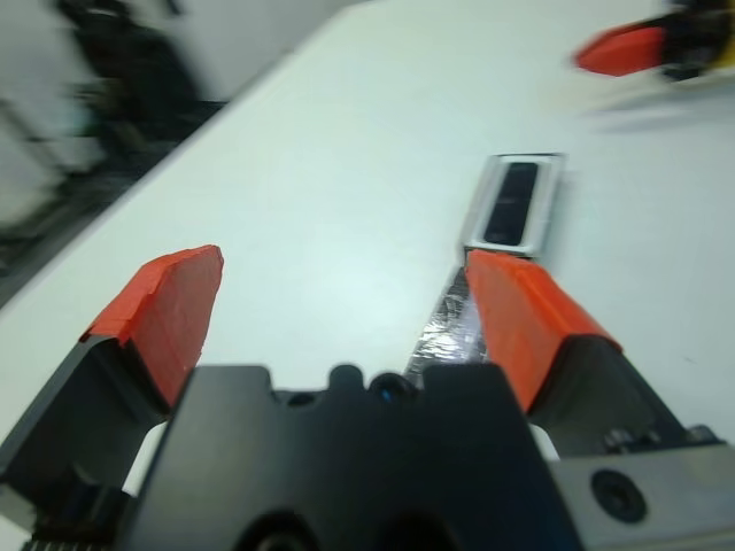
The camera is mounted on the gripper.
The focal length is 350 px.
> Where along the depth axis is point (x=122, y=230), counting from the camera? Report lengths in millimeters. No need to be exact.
Roughly 410 mm.
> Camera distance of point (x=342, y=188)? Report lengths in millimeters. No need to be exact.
340 mm, roughly.
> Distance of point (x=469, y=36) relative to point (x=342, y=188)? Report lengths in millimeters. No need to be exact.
Close to 319 mm.
